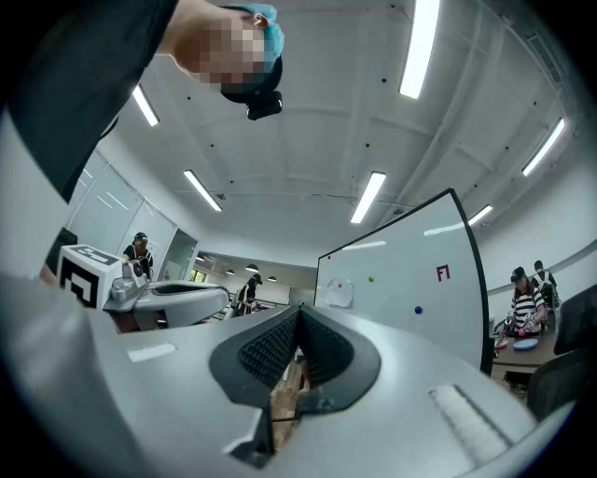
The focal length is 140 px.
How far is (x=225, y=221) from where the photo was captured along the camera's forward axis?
4.203 meters

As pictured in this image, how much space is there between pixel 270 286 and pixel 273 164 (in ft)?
12.866

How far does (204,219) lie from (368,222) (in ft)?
16.731

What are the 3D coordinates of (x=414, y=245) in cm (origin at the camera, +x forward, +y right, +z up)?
(54.5, 52.3, -3.8)

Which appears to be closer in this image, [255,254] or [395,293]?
[395,293]

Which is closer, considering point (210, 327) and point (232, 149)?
point (210, 327)

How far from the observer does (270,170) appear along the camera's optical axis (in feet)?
9.551

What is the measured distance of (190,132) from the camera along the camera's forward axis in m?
2.015

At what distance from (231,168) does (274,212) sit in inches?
65.07

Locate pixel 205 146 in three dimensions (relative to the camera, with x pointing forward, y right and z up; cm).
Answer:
(236.3, -202.4, 193.1)

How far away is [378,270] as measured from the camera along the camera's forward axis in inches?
27.80

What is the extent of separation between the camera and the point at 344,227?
3976 mm

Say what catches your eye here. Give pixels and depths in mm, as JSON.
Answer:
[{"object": "green magnet", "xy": [370, 278], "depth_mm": 739}, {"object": "blue magnet", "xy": [419, 309], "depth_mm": 433}]

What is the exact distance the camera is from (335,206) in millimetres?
3464

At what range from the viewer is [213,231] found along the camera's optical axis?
4.068 meters

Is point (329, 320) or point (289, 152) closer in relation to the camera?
point (329, 320)

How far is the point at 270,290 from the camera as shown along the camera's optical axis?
4.776 metres

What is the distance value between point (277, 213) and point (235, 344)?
4.206 m
